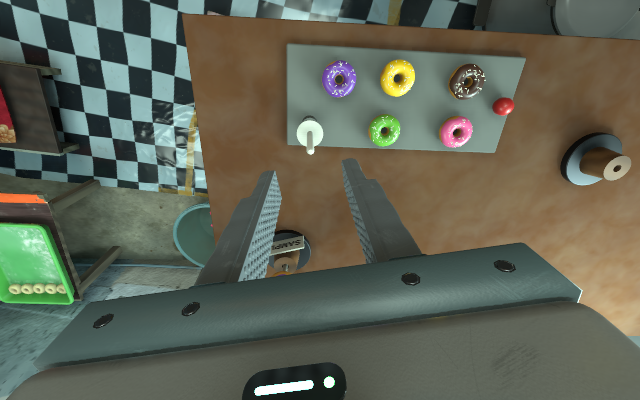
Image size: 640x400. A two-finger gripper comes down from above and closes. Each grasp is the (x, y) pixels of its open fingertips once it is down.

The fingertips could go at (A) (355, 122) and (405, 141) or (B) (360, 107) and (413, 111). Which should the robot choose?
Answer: A

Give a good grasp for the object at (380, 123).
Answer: [[367, 146], [398, 109]]

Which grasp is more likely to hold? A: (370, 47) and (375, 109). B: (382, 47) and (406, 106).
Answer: B

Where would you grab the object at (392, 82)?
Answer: [[390, 102], [400, 51]]

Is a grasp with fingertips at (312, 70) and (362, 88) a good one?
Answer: Yes

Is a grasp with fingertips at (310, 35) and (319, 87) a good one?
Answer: No

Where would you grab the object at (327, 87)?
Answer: [[330, 102], [346, 52]]

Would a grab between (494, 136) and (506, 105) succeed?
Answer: No

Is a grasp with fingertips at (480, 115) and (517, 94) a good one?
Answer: Yes

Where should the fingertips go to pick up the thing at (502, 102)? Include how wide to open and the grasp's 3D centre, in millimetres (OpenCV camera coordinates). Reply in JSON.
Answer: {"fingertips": [[492, 120], [506, 89]], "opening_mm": 46, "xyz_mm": [267, -141, 410]}

